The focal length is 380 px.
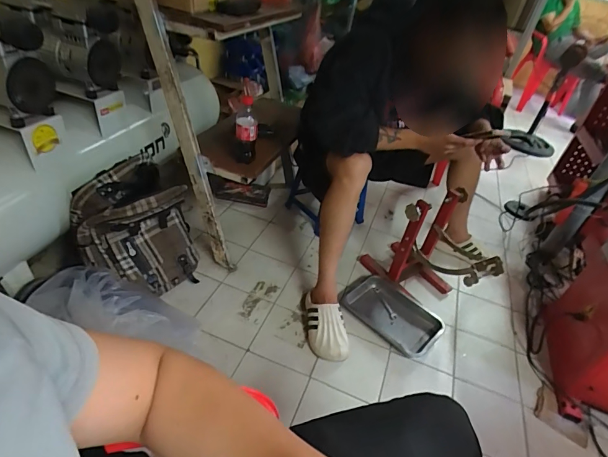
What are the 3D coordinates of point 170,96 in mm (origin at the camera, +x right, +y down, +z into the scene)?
(-331, -328, 945)

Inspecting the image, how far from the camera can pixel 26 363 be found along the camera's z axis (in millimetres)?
199

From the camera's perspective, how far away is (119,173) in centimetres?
100.9

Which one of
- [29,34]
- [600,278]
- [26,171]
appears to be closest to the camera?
[29,34]

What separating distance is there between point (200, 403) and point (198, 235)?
1.143 meters

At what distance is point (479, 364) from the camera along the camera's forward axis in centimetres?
117.7

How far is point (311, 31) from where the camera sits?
202.3cm

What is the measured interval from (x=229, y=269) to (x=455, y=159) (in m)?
0.875

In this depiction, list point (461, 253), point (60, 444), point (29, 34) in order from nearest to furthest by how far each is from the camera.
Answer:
point (60, 444)
point (29, 34)
point (461, 253)

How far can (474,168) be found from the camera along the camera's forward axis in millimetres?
1343

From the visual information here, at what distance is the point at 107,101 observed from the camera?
37.90 inches

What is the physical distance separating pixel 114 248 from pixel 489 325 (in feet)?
3.955

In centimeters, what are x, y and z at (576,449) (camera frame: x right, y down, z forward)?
(71.0, 57.5, 99.0)

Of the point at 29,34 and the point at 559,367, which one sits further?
the point at 559,367

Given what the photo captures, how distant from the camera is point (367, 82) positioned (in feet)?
3.254

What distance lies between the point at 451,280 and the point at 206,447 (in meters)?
1.258

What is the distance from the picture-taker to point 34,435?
193mm

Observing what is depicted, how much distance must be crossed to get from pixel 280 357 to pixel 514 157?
1938 millimetres

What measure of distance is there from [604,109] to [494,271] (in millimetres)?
1096

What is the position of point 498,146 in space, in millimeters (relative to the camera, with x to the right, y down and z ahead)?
(526, -222, 1027)

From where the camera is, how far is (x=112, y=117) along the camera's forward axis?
1027 mm

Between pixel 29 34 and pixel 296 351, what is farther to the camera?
pixel 296 351
